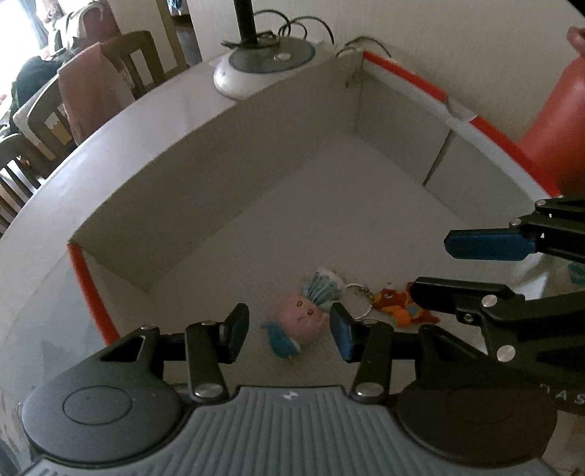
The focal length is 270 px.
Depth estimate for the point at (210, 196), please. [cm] 19.7cm
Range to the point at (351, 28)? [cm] 38.3cm
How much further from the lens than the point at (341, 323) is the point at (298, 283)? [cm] 9.8cm
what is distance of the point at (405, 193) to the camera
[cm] 24.3cm
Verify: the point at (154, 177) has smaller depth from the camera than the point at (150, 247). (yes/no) Yes
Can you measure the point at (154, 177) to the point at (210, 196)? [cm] 5.3cm
